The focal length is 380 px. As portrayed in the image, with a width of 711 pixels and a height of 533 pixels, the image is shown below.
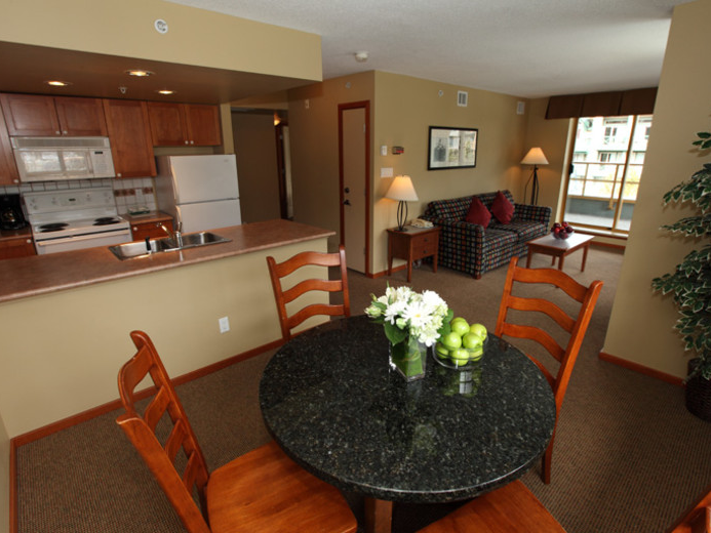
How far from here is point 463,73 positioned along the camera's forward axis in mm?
4439

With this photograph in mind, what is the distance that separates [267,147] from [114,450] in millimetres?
5813

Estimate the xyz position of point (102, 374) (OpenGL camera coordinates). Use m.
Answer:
(-1.58, -0.68, -2.36)

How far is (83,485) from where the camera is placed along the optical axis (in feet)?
6.21

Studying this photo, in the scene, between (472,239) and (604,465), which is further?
(472,239)

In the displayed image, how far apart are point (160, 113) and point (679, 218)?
4.83m

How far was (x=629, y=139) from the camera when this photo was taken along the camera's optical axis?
610cm

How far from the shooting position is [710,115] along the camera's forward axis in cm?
226

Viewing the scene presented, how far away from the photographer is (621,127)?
6179 millimetres

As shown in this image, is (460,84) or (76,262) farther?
(460,84)

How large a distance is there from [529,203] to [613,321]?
4.55 metres

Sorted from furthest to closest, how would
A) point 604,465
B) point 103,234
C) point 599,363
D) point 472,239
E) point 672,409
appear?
point 472,239 → point 103,234 → point 599,363 → point 672,409 → point 604,465

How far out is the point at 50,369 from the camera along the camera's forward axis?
2.18 meters

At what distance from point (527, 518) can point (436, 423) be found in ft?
1.29

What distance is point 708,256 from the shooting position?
2.07 meters

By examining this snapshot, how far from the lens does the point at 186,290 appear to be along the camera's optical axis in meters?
2.62

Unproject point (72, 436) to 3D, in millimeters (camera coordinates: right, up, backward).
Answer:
(-1658, -994, -2212)

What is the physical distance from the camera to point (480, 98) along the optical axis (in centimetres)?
566

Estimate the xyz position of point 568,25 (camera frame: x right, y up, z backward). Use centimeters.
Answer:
(154, 174, -273)

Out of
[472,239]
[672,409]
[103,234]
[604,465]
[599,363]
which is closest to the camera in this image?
[604,465]

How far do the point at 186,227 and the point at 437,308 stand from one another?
370cm

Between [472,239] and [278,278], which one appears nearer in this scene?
[278,278]

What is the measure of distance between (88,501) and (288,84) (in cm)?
315
